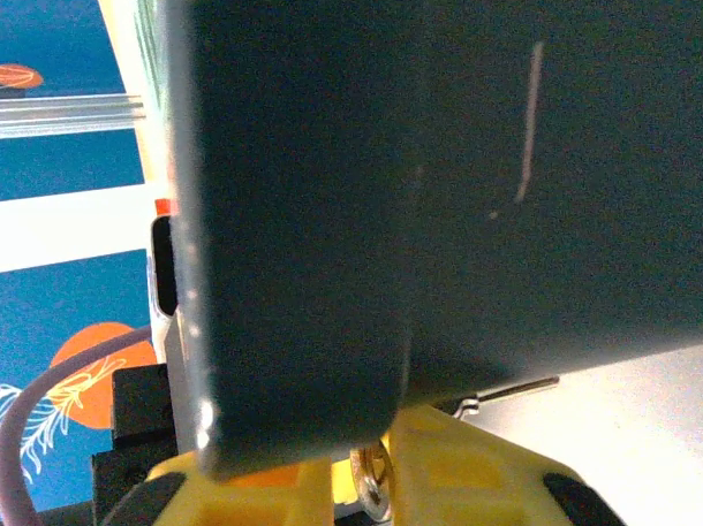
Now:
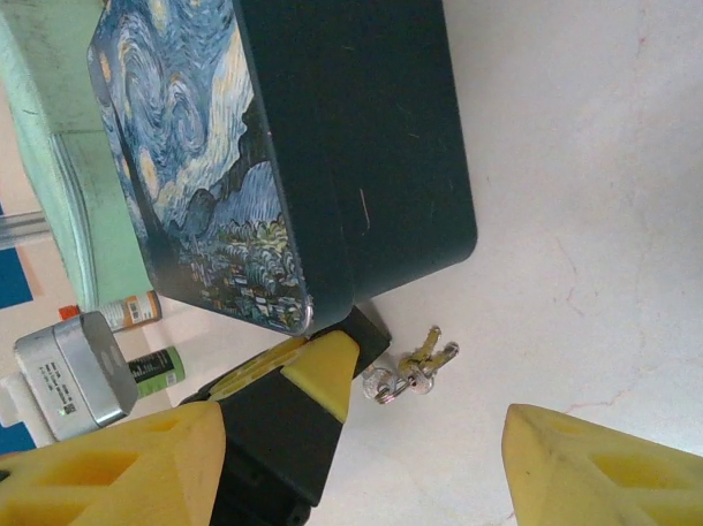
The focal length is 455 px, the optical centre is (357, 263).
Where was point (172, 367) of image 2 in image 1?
hidden
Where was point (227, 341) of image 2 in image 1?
hidden
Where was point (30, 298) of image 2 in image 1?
[142, 180]
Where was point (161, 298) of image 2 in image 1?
hidden
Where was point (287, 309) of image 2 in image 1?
moved
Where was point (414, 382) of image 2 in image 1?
hidden
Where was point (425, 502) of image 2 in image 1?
out of view
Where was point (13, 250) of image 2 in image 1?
[132, 130]
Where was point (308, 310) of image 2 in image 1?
moved
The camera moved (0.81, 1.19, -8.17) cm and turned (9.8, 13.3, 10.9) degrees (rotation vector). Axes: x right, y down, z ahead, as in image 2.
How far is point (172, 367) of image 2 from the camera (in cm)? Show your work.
In image 1: hidden, so can't triangulate
Depth by eye ≈ 57.5 cm
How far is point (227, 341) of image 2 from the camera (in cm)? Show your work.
In image 1: hidden, so can't triangulate
Depth by eye ≈ 41.7 cm
